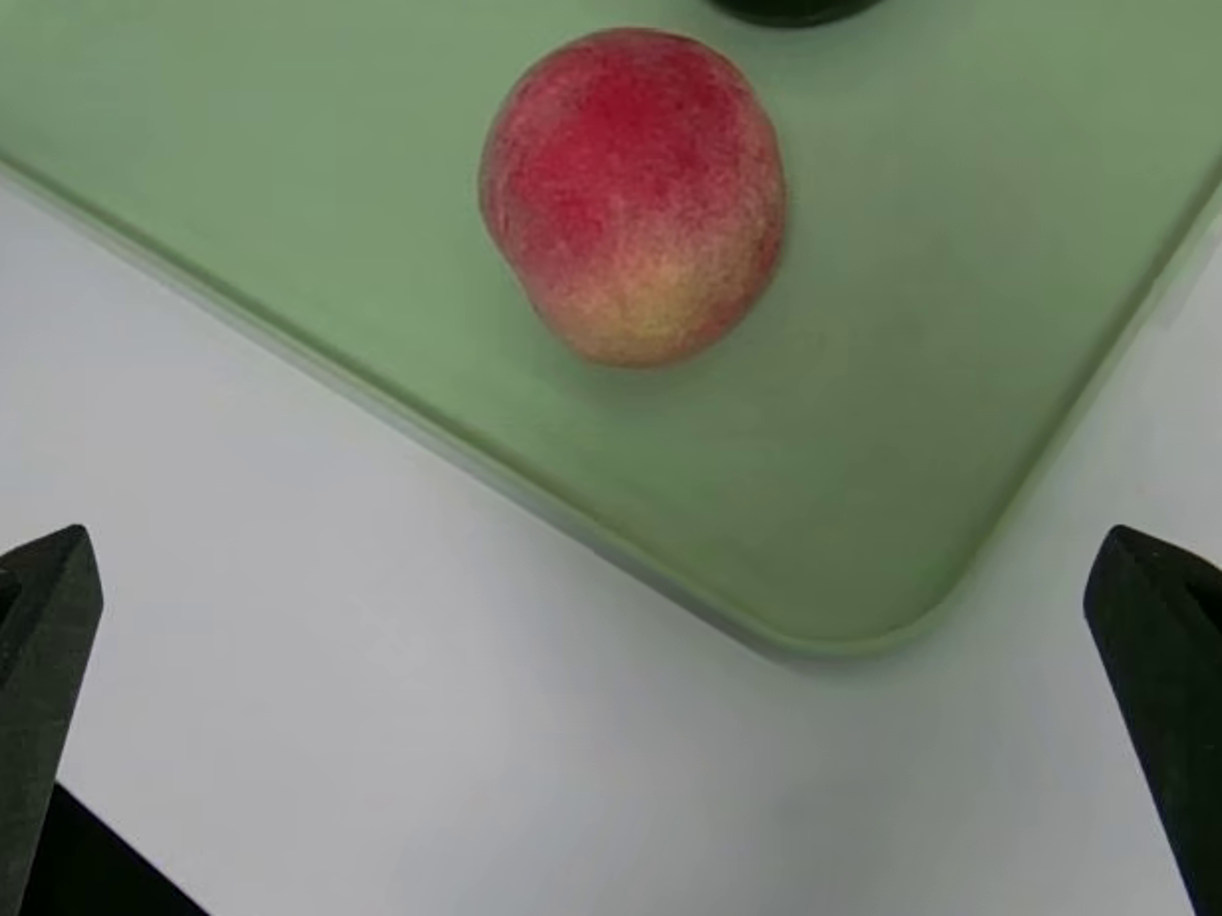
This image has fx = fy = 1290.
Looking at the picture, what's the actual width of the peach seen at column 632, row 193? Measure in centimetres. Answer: The peach seen at column 632, row 193: about 6.7 centimetres.
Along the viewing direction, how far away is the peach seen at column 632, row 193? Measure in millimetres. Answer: It's about 276 millimetres away.
